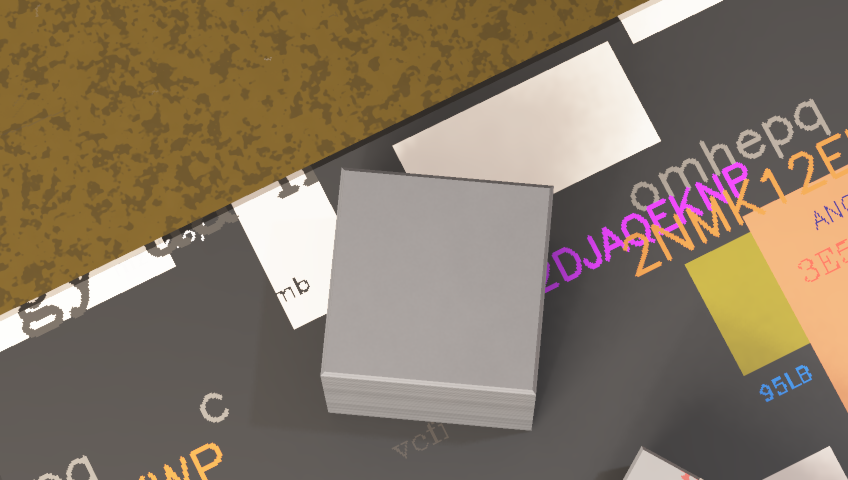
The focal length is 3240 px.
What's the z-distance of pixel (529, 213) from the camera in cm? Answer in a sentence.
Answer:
The range from the camera to pixel (529, 213) is 75.3 centimetres.
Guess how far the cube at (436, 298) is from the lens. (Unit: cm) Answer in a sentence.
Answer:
The distance between the lens and the cube at (436, 298) is 74.9 centimetres.
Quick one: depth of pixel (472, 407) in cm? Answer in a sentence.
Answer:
In this image, the depth of pixel (472, 407) is roughly 76.8 centimetres.
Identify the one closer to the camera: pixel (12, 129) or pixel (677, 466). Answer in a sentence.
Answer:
From the camera's viewpoint, the closer of pixel (12, 129) and pixel (677, 466) is pixel (677, 466).
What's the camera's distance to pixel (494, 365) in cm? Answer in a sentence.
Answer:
In camera coordinates, pixel (494, 365) has a depth of 74.5 centimetres.
